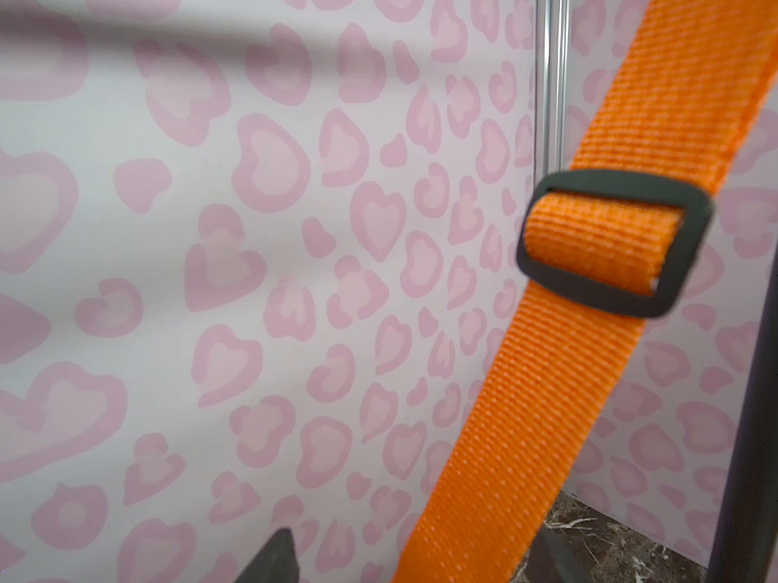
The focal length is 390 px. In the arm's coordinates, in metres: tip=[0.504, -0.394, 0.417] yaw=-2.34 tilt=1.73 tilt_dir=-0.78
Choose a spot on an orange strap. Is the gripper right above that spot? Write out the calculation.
Orange strap: pixel (722, 16)
Going straight down, the gripper lands at: (411, 546)
Offset right in the picture ≈ 0.057 m
Offset up in the picture ≈ -0.004 m
Picture right, in the arm's axes = (cos(yaw), sin(yaw)) = (cos(-2.34), sin(-2.34)) = (-0.696, -0.718)
Picture up, in the arm's axes = (-sin(yaw), cos(yaw)) = (0.718, -0.696)
Move = offset right × picture right + offset up × picture up = 0.057 × (-0.696, -0.718) + (-0.004) × (0.718, -0.696) = (-0.043, -0.038) m
Goal = tip + move = (0.504, -0.394) + (-0.043, -0.038) = (0.461, -0.432) m
Distance to move = √((-0.043)² + (-0.038)²) = 0.057 m
Lined up (within 0.02 m)? 0.057 ≥ 0.02, so no
